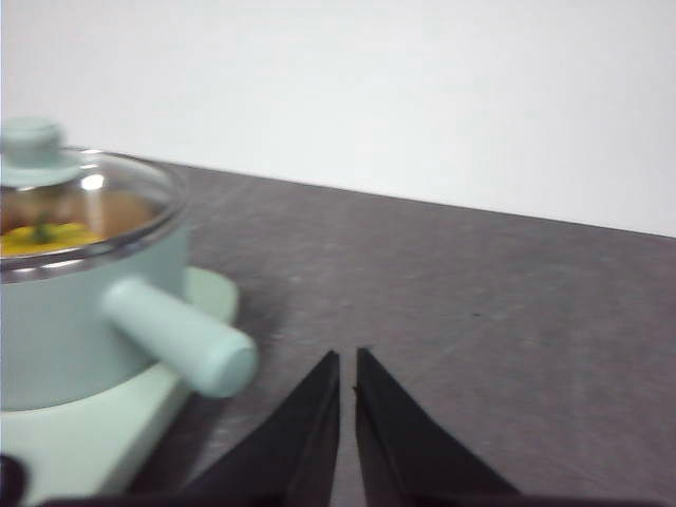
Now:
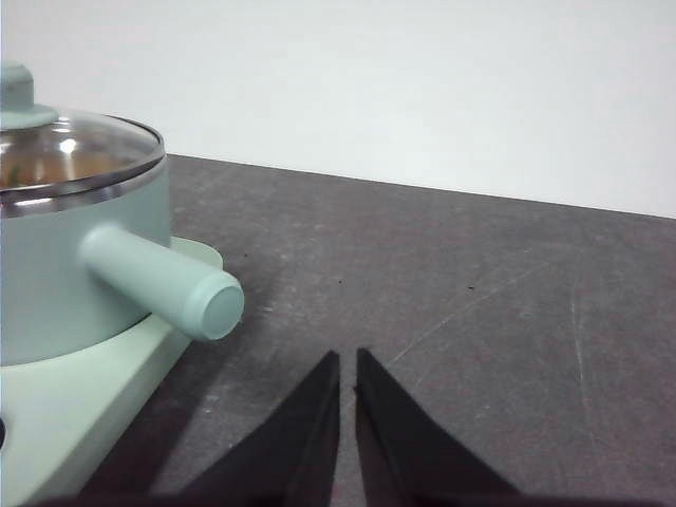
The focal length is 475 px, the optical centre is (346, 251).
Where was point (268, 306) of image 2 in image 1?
[277, 334]
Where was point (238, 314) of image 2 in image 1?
[249, 371]
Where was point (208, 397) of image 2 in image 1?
[217, 432]
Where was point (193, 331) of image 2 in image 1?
[208, 390]
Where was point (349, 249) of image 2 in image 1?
[357, 271]
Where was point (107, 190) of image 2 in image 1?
[132, 246]
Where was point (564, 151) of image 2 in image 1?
[573, 170]
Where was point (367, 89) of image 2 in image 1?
[378, 106]
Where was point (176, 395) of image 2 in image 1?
[190, 426]
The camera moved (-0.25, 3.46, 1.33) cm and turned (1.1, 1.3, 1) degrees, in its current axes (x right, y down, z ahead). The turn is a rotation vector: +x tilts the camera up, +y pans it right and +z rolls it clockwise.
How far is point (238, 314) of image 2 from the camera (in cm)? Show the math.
Same point in image 1: (249, 371)
Lens distortion: small
Without the rotation = (249, 371) rotated by (-1.1, -1.3, -1) degrees = (239, 383)
Shift in y = 383 − 314 = 69 px
Pixels from centre = 383 − 251 = 132 px
Depth = (focal length × move down − pixels from centre × move ahead) ÷ shift = (475 × 3.46 − 132 × 1.33) ÷ 69 = (1643.5 − 175.56) ÷ 69 = 1467.94 ÷ 69 = 21.3 cm
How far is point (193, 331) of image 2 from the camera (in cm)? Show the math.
Same point in image 1: (208, 390)
Lens distortion: small
Without the rotation = (208, 390) rotated by (-1.1, -1.3, -1) degrees = (198, 403)
Shift in y = 403 − 331 = 72 px
Pixels from centre = 403 − 251 = 152 px
Depth = (focal length × move down − pixels from centre × move ahead) ÷ shift = (475 × 3.46 − 152 × 1.33) ÷ 72 = (1643.5 − 202.16) ÷ 72 = 1441.34 ÷ 72 = 20.0 cm
